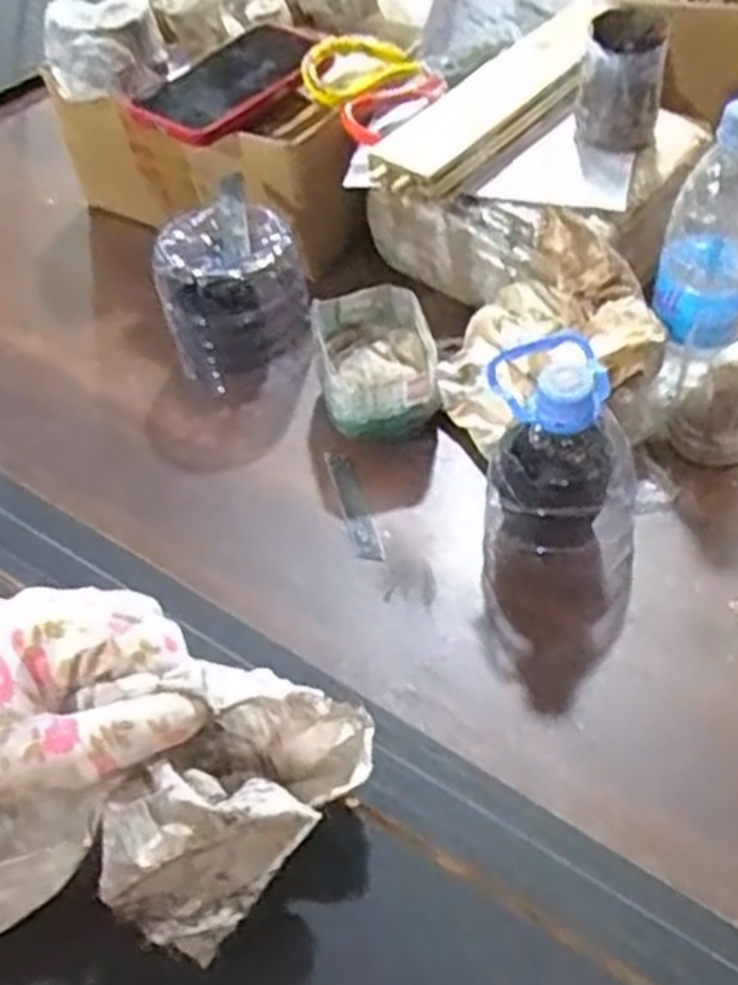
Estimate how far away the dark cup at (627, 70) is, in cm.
74.1
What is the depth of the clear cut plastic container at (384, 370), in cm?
71.4
